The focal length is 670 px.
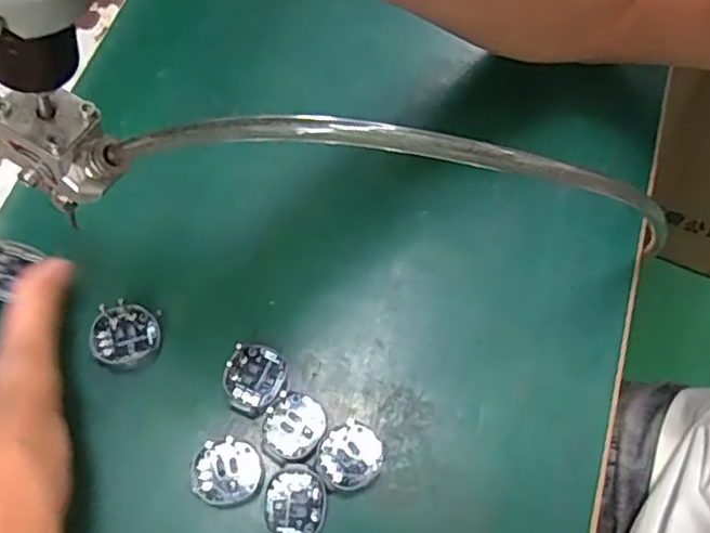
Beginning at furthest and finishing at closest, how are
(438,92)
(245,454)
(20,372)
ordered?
(438,92), (245,454), (20,372)

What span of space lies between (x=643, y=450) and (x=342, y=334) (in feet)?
0.878

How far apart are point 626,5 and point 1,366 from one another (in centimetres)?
27.9

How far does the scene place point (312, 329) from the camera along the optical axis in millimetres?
301

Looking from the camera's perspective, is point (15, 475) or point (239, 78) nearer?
point (15, 475)

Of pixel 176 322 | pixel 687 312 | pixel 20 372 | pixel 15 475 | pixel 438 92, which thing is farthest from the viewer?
pixel 687 312

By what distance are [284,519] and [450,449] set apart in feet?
0.245

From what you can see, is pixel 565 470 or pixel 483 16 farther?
pixel 565 470

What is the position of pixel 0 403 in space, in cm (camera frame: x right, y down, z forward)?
(-11.7, 4.5, 21.8)

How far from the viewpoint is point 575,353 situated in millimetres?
302

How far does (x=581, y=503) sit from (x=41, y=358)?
0.218 meters

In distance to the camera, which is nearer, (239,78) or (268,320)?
(268,320)

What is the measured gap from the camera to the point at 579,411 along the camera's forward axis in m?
0.289

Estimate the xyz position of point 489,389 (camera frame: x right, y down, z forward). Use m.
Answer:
(0.059, 0.054, 0.294)

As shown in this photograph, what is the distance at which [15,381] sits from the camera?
8.92 inches

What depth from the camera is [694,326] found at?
1224mm

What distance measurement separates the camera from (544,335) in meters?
0.306

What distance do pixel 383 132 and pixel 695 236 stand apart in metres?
1.059

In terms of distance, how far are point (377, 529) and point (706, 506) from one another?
0.785ft

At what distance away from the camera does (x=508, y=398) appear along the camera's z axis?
0.292 metres

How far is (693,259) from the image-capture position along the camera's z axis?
1111 mm

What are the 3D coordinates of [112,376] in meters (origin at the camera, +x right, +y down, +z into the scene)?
(-0.105, 0.047, 0.285)

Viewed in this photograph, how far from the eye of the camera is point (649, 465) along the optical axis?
0.449m
